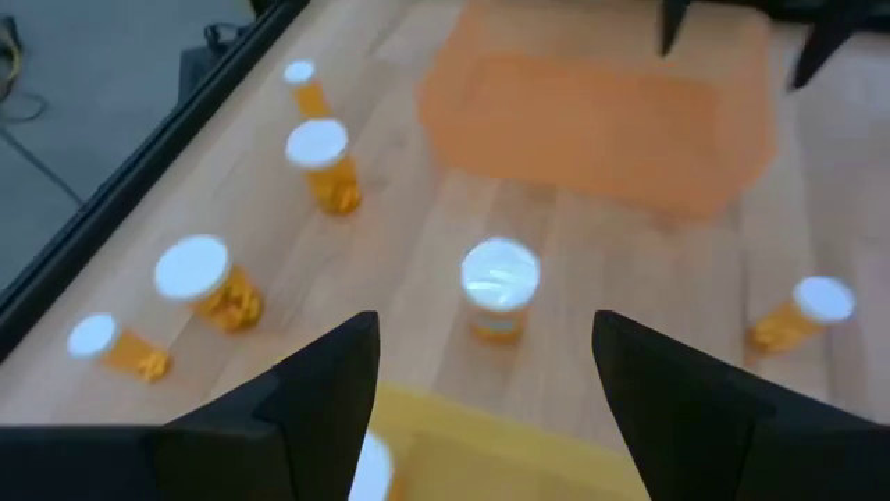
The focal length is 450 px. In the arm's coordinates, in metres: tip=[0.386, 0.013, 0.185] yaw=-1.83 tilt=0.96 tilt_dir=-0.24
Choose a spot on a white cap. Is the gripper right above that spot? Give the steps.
White cap: at (498, 269)
Going straight down, the gripper lands at: (479, 471)
Error right in the image ~ 0.013 m
Error up in the image ~ 0.095 m
Image right, in the arm's axes = (cos(yaw), sin(yaw)) = (cos(-1.83), sin(-1.83)) = (-0.256, -0.967)
Image up, in the arm's axes = (-sin(yaw), cos(yaw)) = (0.967, -0.256)
Move = error right * image right + error up * image up = 0.013 * (-0.256, -0.967) + 0.095 * (0.967, -0.256) = (0.089, -0.037) m
Target = tip + move = (0.386, 0.013) + (0.089, -0.037) = (0.475, -0.024) m
Distance to move = sqrt(0.089**2 + (-0.037)**2) = 0.096 m
Lined up (within 0.02 m)? 0.096 >= 0.02, so no
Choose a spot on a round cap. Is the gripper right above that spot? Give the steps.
Round cap: at (823, 297)
Going straight down, the gripper lands at: (479, 471)
Error right in the image ~ 0.189 m
Error up in the image ~ 0.073 m
Image right, in the arm's axes = (cos(yaw), sin(yaw)) = (cos(-1.83), sin(-1.83)) = (-0.256, -0.967)
Image up, in the arm's axes = (-sin(yaw), cos(yaw)) = (0.967, -0.256)
Move = error right * image right + error up * image up = 0.189 * (-0.256, -0.967) + 0.073 * (0.967, -0.256) = (0.022, -0.201) m
Target = tip + move = (0.386, 0.013) + (0.022, -0.201) = (0.408, -0.188) m
Distance to move = sqrt(0.022**2 + (-0.201)**2) = 0.202 m
Lined up (within 0.02 m)? 0.202 >= 0.02, so no
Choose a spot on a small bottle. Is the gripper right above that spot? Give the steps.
Small bottle: at (202, 280)
Going straight down, the gripper lands at: (479, 471)
Error right in the image ~ -0.162 m
Error up in the image ~ 0.094 m
Image right, in the arm's axes = (cos(yaw), sin(yaw)) = (cos(-1.83), sin(-1.83)) = (-0.256, -0.967)
Image up, in the arm's axes = (-sin(yaw), cos(yaw)) = (0.967, -0.256)
Move = error right * image right + error up * image up = -0.162 * (-0.256, -0.967) + 0.094 * (0.967, -0.256) = (0.132, 0.133) m
Target = tip + move = (0.386, 0.013) + (0.132, 0.133) = (0.518, 0.146) m
Distance to move = sqrt(0.132**2 + 0.133**2) = 0.187 m
Lined up (within 0.02 m)? 0.187 >= 0.02, so no
